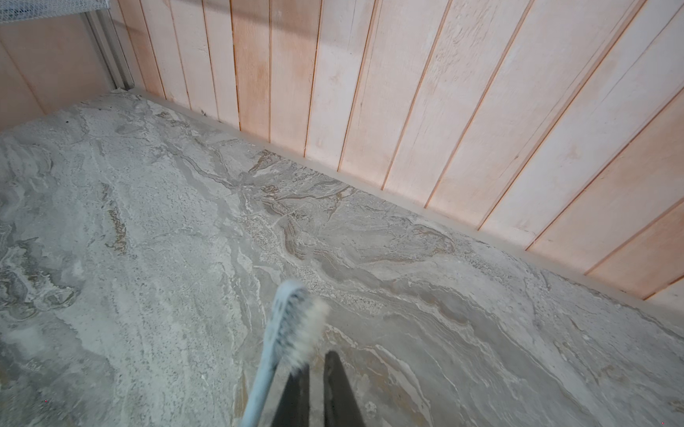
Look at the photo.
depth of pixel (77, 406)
~17.6 centimetres
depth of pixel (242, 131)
~45.9 centimetres
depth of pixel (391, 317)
~26.9 centimetres
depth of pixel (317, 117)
~42.3 centimetres
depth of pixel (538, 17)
~26.8 centimetres
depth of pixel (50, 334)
~20.2 centimetres
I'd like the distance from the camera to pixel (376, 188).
~41.3 centimetres
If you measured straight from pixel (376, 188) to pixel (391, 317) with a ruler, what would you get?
~19.7 centimetres
